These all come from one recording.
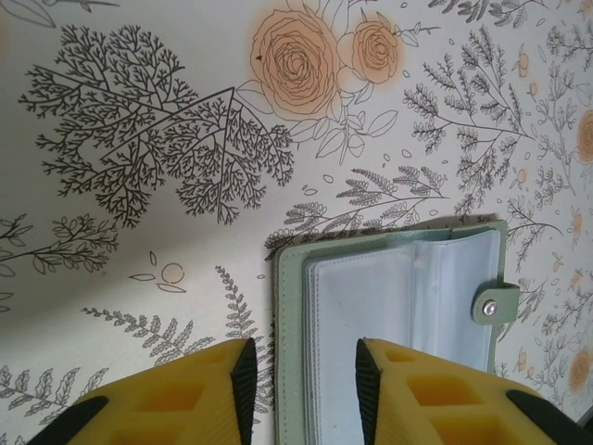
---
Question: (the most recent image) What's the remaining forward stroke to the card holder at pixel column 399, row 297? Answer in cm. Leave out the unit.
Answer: 6.6

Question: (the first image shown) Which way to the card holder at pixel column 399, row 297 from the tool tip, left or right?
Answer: right

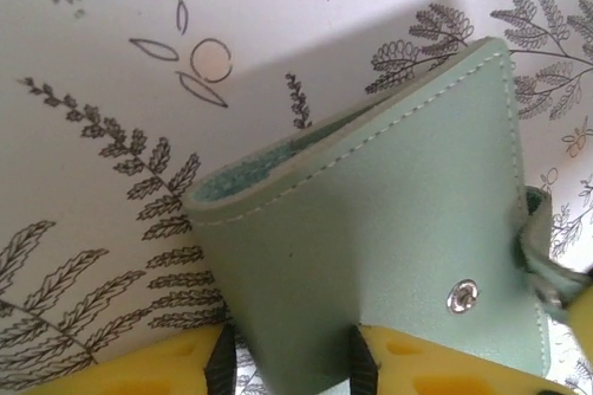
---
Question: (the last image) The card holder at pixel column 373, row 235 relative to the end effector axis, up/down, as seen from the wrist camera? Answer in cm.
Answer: 2.4 up

